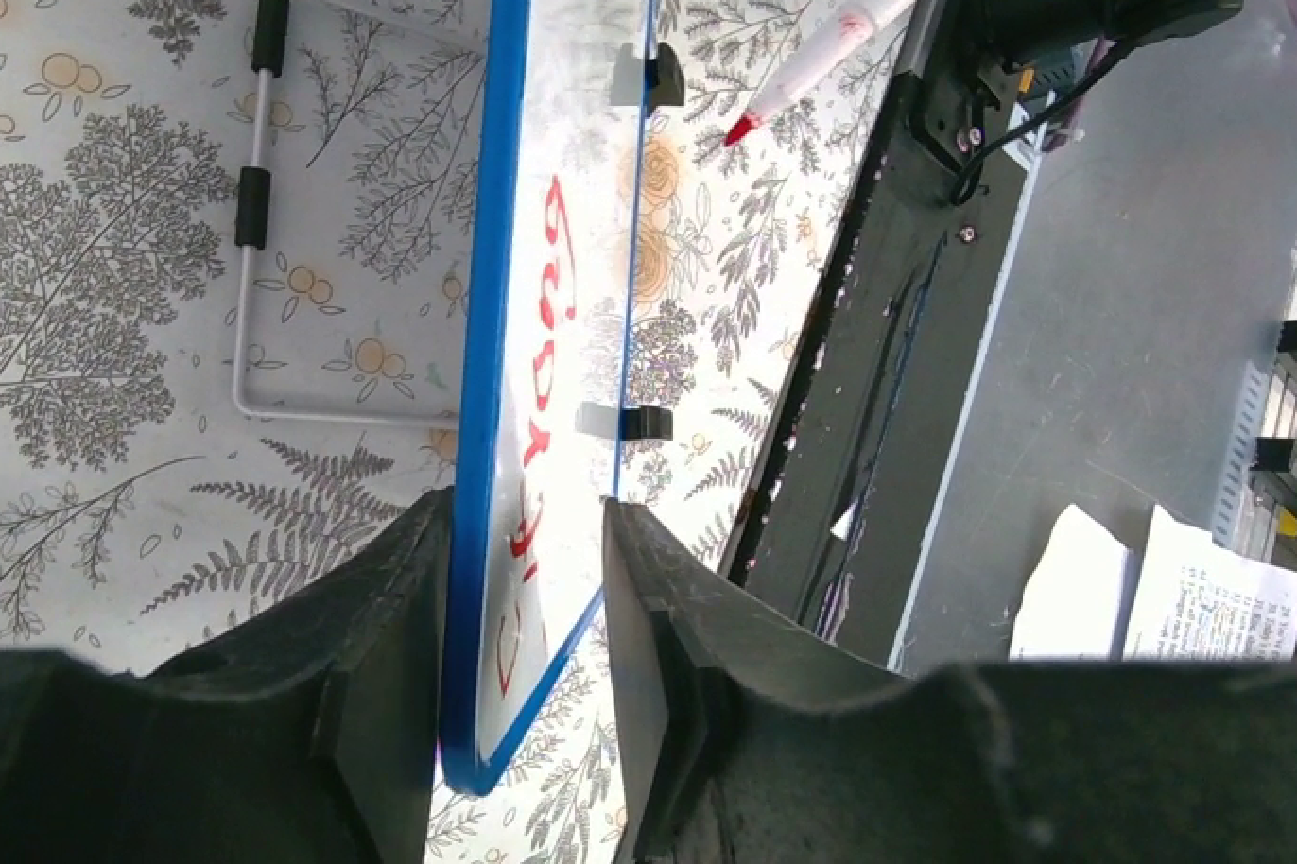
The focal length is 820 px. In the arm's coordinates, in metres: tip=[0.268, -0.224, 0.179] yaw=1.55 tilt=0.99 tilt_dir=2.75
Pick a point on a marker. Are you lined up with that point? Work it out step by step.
Marker: pixel (787, 89)
Where the gripper would land if lowered vertically: (525, 520)
Error right in the picture ≈ 0.053 m
Error up in the picture ≈ 0.087 m
Picture right, in the arm's axes = (cos(yaw), sin(yaw)) = (cos(1.55), sin(1.55)) = (0.021, 1.000)
Picture up, in the arm's axes = (-sin(yaw), cos(yaw)) = (-1.000, 0.021)
Move = error right × picture right + error up × picture up = 0.053 × (0.021, 1.000) + 0.087 × (-1.000, 0.021) = (-0.086, 0.055) m
New position = tip + move = (0.268, -0.224) + (-0.086, 0.055) = (0.182, -0.169) m
Distance to move = √((-0.086)² + 0.055²) = 0.102 m
Lined up (within 0.02 m)? 0.102 ≥ 0.02, so no
